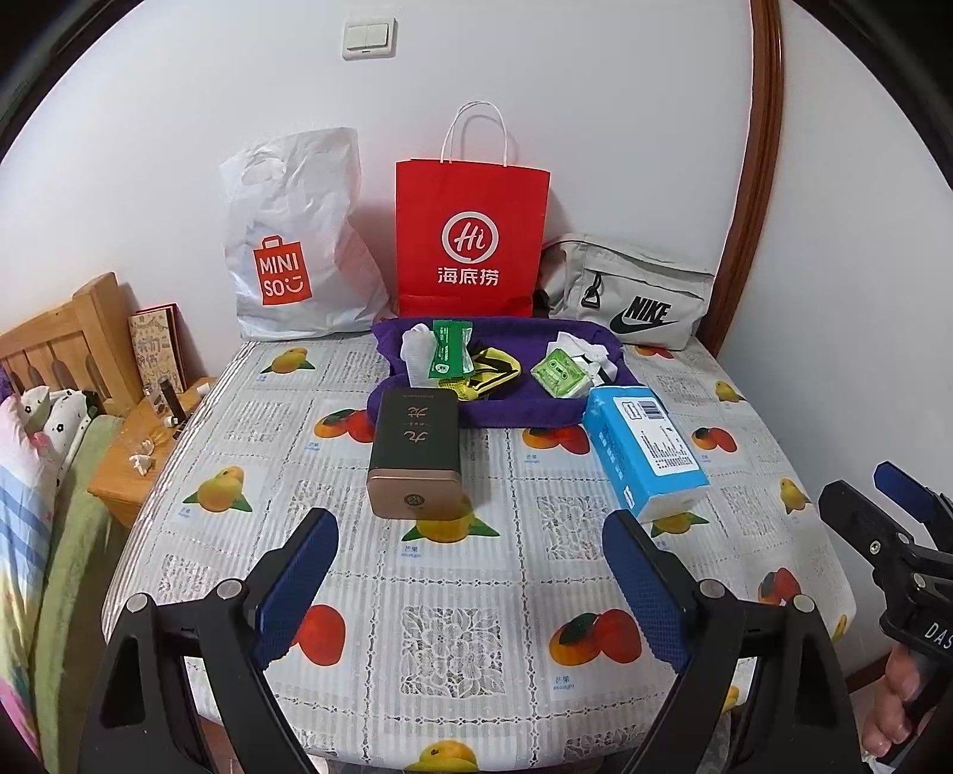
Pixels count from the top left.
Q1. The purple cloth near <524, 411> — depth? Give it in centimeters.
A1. Approximately 41.6 centimeters.

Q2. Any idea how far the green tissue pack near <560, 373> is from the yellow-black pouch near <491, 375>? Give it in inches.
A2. Approximately 3.6 inches.

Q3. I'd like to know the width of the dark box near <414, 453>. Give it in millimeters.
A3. Approximately 77 millimeters.

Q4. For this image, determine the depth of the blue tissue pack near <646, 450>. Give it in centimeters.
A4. Approximately 34.2 centimeters.

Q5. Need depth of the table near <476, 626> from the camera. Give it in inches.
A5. Approximately 10.2 inches.

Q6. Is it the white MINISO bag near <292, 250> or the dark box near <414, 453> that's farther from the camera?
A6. The white MINISO bag.

